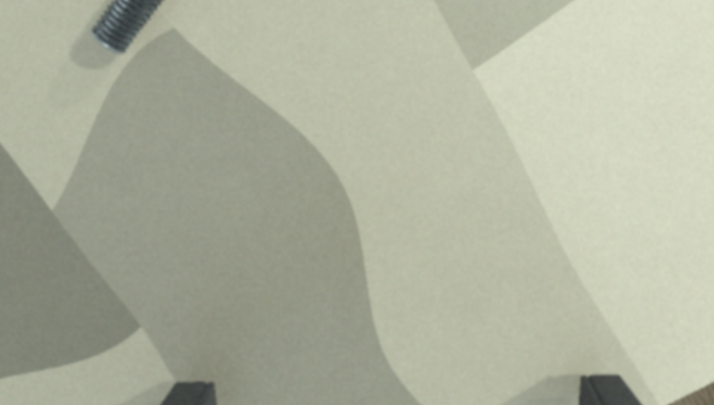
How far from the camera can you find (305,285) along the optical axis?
0.164 m

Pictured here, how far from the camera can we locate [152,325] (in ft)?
0.556

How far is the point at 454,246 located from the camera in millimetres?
160

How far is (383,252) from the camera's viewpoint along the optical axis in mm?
161

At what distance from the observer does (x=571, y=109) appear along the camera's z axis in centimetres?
14.8

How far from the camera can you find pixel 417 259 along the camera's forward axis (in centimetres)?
16.1

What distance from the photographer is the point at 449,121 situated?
0.493 ft

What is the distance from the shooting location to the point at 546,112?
0.488ft
